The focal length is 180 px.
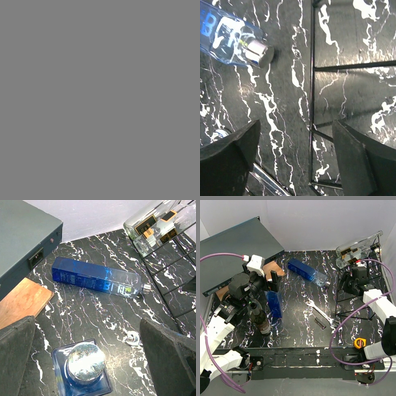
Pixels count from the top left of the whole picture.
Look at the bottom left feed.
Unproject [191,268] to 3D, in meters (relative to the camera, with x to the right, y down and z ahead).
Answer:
(0.355, -0.111, 0.687)

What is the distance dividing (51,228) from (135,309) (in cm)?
37.6

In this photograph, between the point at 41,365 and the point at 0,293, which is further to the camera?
the point at 41,365

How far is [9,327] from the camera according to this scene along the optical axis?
4.32 inches

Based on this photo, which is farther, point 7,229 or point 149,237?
point 149,237

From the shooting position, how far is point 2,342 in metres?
0.091

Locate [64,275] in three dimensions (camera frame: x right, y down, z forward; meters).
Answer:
(-0.105, -0.070, 0.546)

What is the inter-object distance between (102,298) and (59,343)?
19.3cm

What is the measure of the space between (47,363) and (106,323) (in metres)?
0.195

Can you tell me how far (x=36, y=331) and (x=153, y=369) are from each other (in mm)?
414

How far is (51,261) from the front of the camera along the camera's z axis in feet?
2.041

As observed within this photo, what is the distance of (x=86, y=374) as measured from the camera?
14.8cm

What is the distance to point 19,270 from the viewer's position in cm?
23.3

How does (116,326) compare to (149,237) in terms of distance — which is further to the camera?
(149,237)

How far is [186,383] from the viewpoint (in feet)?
0.268

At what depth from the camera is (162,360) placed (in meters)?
0.107

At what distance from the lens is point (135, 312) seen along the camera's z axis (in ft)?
1.810
